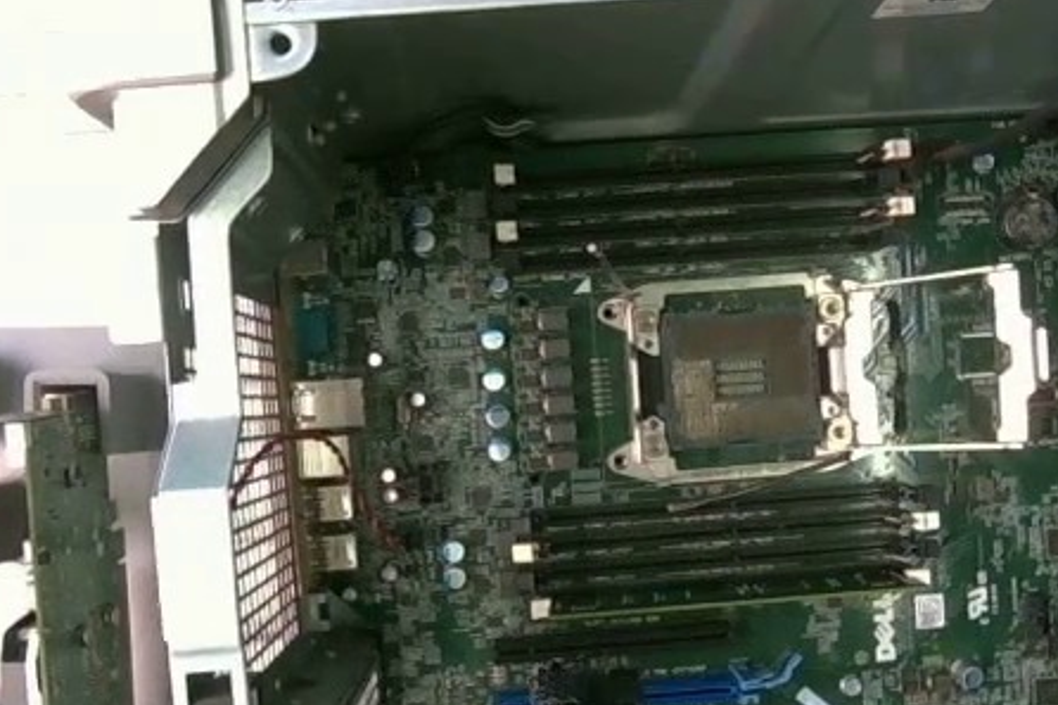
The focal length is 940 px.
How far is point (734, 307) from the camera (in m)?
0.350
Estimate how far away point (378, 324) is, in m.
0.349
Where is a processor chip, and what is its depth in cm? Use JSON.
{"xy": [741, 371], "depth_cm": 35.0}
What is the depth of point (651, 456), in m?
0.348
